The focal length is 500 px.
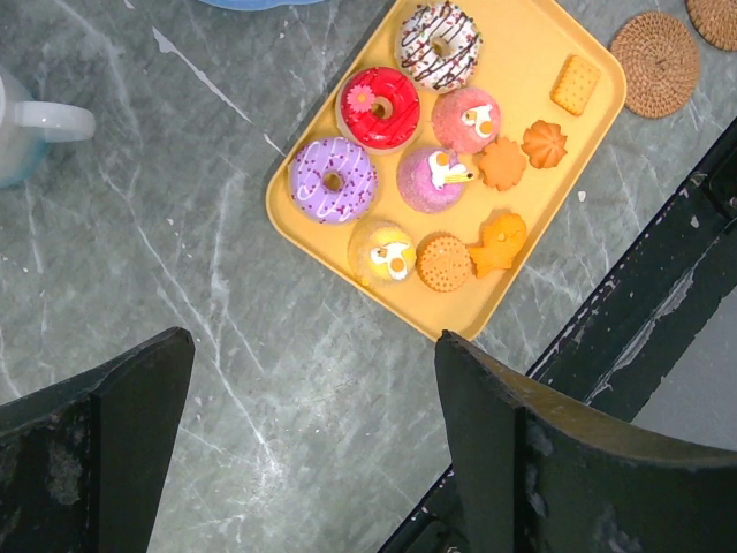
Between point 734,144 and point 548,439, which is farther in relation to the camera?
point 734,144

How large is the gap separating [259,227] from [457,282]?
17.4cm

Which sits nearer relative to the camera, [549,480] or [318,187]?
[549,480]

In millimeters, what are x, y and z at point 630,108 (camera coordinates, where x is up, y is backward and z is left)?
(159, -490, -248)

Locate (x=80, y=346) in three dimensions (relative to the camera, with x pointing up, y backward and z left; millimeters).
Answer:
(-53, -363, 221)

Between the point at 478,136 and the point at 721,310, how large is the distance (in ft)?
1.08

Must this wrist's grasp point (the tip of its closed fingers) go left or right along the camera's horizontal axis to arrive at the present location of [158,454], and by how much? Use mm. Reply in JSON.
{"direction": "left", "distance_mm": 34}

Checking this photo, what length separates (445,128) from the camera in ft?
1.38

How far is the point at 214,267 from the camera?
390 millimetres

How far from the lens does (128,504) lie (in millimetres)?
100

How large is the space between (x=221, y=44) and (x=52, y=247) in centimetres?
20.4

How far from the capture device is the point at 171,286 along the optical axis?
38.1cm

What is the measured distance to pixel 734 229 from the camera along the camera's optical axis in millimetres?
527

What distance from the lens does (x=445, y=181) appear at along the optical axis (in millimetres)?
407

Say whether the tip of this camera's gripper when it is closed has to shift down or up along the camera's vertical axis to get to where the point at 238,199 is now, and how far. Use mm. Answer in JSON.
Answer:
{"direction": "up", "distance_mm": 80}

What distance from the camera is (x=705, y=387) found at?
529 mm

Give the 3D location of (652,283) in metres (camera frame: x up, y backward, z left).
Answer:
(-0.007, -0.506, -0.277)

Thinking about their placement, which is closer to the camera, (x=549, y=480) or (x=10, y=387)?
(x=549, y=480)

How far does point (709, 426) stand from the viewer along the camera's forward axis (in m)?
0.53

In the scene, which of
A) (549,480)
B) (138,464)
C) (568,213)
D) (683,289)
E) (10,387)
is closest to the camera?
(549,480)

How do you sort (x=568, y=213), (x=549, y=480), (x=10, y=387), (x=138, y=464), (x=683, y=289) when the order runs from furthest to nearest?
(x=683, y=289)
(x=568, y=213)
(x=10, y=387)
(x=138, y=464)
(x=549, y=480)

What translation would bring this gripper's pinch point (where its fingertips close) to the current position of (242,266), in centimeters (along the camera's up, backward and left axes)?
(2.6, -24.8, 8.5)

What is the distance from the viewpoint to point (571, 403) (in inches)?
3.71

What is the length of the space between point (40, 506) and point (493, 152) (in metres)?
0.42

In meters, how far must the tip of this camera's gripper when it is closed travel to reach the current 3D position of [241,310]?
0.26

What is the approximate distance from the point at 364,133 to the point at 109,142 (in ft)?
0.64

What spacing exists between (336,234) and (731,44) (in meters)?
0.44
